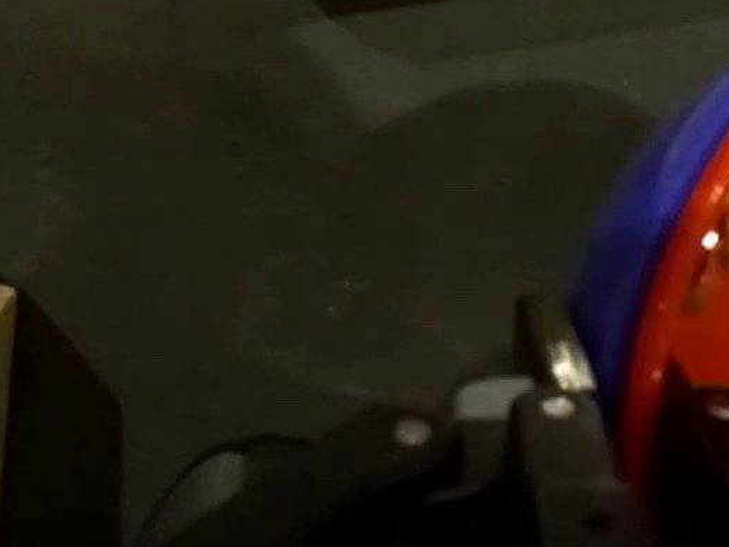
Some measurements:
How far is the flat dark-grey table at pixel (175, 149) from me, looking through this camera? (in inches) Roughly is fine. 13
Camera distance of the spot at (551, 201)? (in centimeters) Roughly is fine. 33
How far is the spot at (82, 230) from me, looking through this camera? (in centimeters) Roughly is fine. 33
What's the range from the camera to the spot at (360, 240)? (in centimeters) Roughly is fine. 33
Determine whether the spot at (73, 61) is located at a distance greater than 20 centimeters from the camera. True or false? true
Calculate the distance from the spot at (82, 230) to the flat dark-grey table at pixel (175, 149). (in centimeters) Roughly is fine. 4
